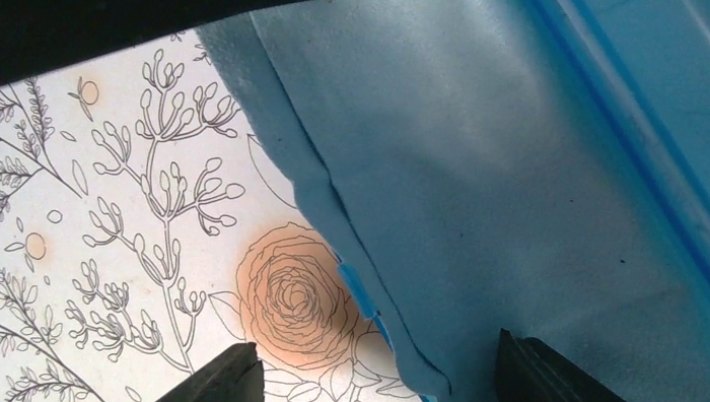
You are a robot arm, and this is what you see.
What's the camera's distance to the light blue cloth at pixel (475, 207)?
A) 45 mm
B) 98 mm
B
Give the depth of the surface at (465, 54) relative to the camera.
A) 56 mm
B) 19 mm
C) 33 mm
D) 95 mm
D
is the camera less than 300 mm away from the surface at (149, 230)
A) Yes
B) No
A
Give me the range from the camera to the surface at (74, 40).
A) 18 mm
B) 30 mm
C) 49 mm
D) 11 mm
C
